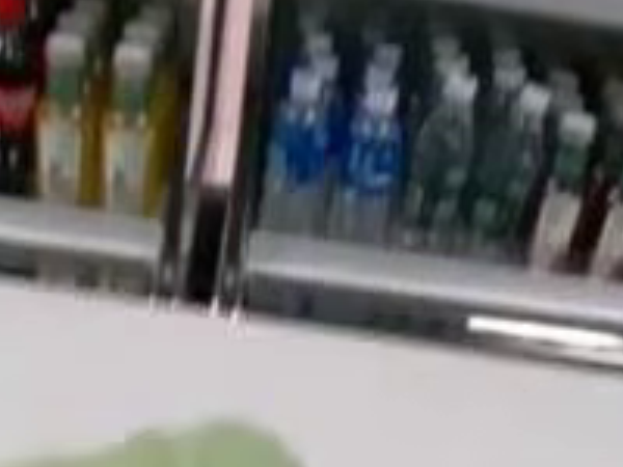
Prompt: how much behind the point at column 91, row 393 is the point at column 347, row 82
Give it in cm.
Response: about 96.4 cm

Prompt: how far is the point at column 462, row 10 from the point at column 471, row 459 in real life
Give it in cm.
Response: about 112.0 cm

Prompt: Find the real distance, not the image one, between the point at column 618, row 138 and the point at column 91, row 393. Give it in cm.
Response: about 100.0 cm

